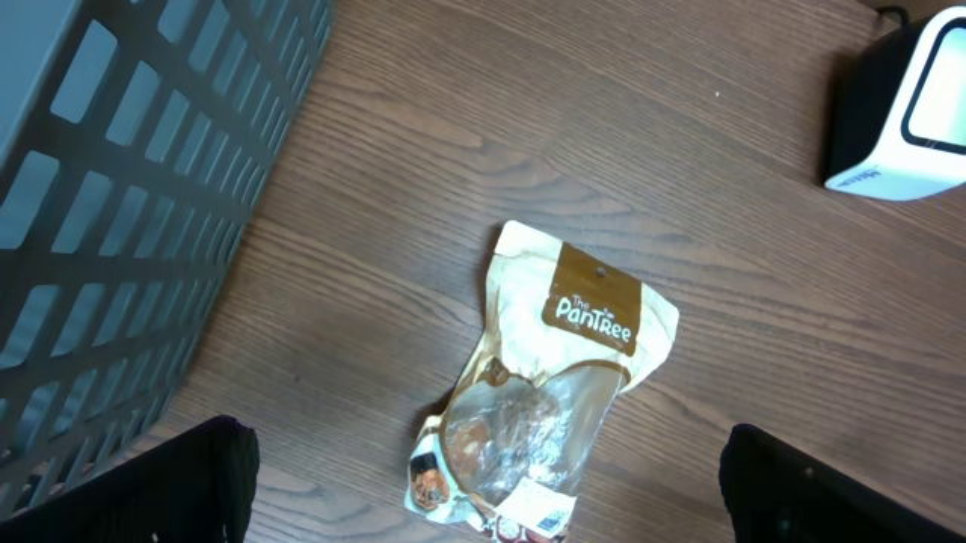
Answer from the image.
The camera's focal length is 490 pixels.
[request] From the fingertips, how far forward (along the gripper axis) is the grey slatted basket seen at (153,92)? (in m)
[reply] 0.101 m ahead.
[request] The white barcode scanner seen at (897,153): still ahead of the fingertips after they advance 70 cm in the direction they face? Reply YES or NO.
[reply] NO.
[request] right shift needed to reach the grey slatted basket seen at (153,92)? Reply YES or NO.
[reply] NO.
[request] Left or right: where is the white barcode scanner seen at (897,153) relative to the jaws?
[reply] I'm going with right.
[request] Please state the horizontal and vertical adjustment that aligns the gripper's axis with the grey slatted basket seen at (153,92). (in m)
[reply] The gripper should go 0.110 m to the left and 0.055 m up.
